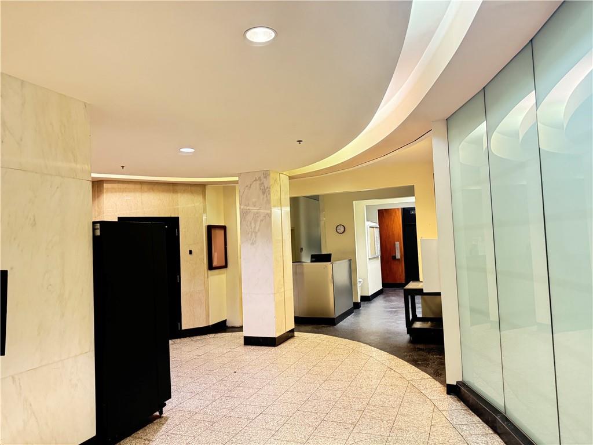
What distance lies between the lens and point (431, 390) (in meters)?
4.19

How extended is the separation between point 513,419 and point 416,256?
11.4 m

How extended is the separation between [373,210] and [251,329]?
25.3ft

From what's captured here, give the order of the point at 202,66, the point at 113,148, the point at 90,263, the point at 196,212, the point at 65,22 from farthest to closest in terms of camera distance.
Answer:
the point at 196,212, the point at 113,148, the point at 90,263, the point at 202,66, the point at 65,22

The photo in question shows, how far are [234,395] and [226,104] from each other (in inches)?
115

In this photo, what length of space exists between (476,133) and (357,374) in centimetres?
300

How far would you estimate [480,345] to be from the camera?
140 inches

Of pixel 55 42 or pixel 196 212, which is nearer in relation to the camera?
pixel 55 42

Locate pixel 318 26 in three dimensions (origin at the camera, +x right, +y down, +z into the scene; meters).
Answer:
(0.12, -1.10, 2.32)

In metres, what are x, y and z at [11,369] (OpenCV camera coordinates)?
(-1.81, 0.94, 2.63)

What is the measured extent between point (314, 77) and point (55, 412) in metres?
2.99

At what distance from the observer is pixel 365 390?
431 centimetres

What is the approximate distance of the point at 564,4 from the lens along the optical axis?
6.95 feet

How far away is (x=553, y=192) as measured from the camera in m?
2.35

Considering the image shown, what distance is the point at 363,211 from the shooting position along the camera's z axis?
35.6 feet

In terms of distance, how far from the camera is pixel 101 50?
249cm

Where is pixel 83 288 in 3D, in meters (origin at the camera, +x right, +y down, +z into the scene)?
(-1.65, 0.51, 3.21)

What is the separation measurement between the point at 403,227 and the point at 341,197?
15.3 ft

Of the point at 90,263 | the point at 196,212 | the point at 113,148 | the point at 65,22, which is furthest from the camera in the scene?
the point at 196,212

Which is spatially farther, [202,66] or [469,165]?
[469,165]

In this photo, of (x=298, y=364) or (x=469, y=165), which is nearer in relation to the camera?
(x=469, y=165)

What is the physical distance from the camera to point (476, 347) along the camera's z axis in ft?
12.0

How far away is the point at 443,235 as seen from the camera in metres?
4.07
